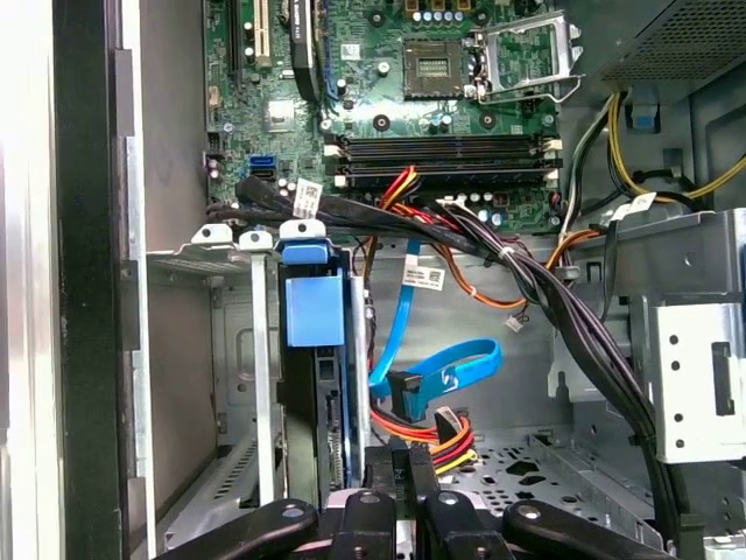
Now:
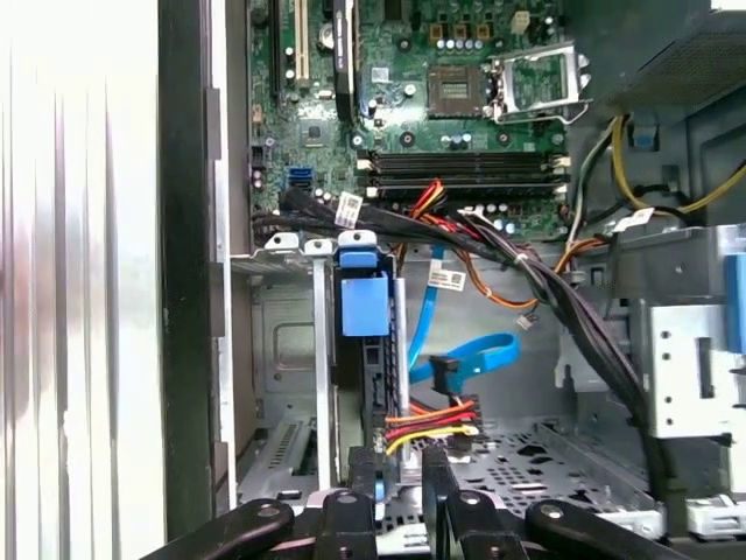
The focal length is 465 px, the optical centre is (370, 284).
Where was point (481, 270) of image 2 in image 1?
[466, 266]
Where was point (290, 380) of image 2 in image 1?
hidden
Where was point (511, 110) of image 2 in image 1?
[495, 88]
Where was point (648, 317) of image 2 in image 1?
[652, 319]
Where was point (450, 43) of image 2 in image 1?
[427, 16]
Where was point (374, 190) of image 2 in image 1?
[343, 179]
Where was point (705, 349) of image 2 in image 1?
[721, 356]
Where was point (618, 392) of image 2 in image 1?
[617, 405]
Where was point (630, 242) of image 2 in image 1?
[629, 231]
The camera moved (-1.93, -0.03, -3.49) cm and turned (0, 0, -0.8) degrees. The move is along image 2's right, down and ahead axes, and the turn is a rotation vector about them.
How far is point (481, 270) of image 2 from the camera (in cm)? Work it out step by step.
In image 1: (466, 266)
Lens distortion: small
With the camera's turn undone = (466, 266) rotated by (0, 0, 0.8) degrees = (466, 267)
Parallax in x = 466 - 481 = -15 px
Pixels from centre = 466 - 370 = 96 px
Depth = (focal length * move right - pixels from centre * move ahead) / parallax = (465 * (-1.93) - 96 * (-3.49)) / (-15) = (-897.45 - (-335.04)) / (-15) = -562.41 / (-15) = 37.5 cm
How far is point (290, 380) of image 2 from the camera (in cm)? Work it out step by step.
In image 1: hidden, so can't triangulate
Depth by eye: about 35.9 cm
